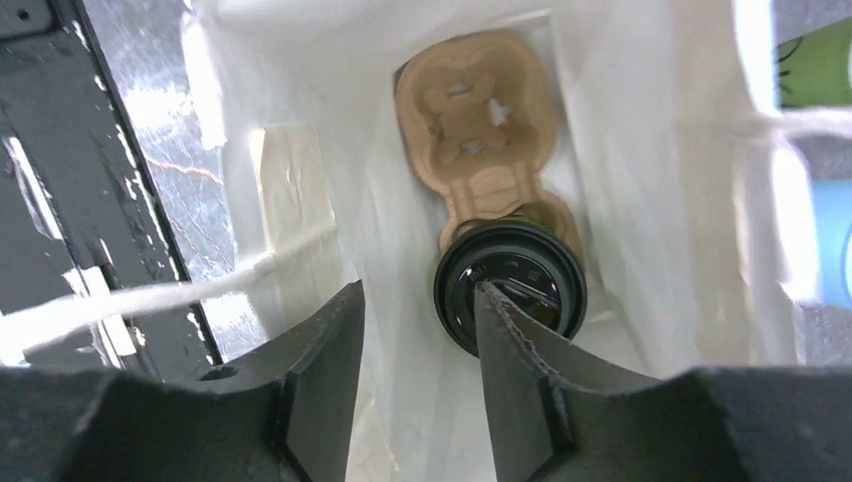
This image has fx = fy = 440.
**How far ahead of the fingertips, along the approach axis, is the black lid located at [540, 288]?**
1.9 in.

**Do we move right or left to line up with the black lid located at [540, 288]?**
Right.

